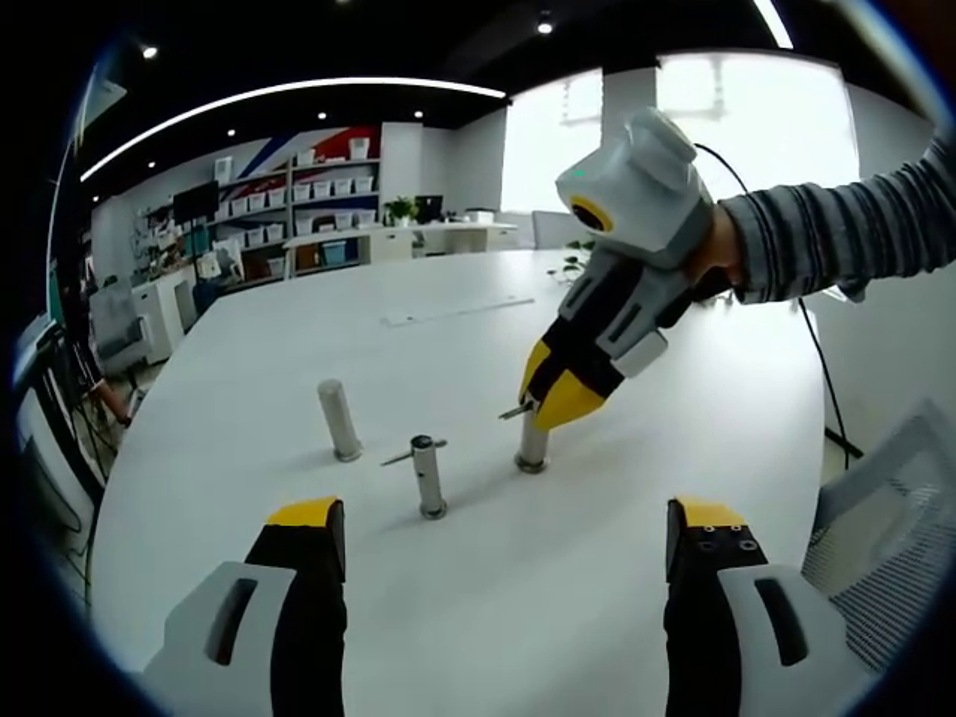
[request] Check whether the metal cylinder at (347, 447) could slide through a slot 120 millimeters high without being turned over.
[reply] Yes.
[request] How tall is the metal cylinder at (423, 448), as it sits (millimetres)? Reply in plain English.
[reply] I'd say 62 millimeters.
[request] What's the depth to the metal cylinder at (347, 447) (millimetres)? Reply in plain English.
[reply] Depth: 221 millimeters.
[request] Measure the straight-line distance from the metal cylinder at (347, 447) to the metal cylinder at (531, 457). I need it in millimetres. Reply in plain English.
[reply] That's roughly 142 millimeters.
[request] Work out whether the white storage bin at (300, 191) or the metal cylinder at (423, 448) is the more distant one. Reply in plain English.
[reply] The more distant is the white storage bin.
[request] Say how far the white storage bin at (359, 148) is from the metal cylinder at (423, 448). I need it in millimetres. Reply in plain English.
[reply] They're about 5266 millimeters apart.
